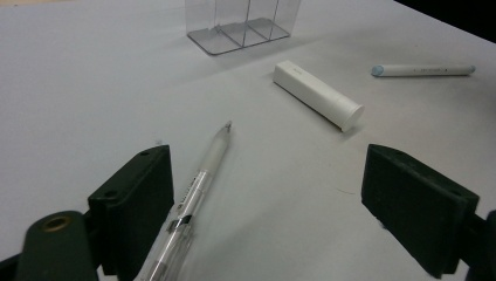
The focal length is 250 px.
- For a two-finger grasp, how wide is the white cap-like tube at column 329, row 102? In cm, please.
- A gripper closing on the white cap-like tube at column 329, row 102 needs an opening of about 2.4 cm.
- I want to know how far the white cap-like tube at column 329, row 102 is from the white pen at column 163, row 264. In cm, please.
- The white cap-like tube at column 329, row 102 and the white pen at column 163, row 264 are 17.3 cm apart.
- How long is the white cap-like tube at column 329, row 102, as best you can tell? In cm, please.
- Measured end to end, the white cap-like tube at column 329, row 102 is approximately 8.9 cm.
- If you measured from the camera, would the white pen at column 163, row 264 or the organizer at column 229, row 25 be closer?
- Of the white pen at column 163, row 264 and the organizer at column 229, row 25, the one in front from the camera's view is the white pen.
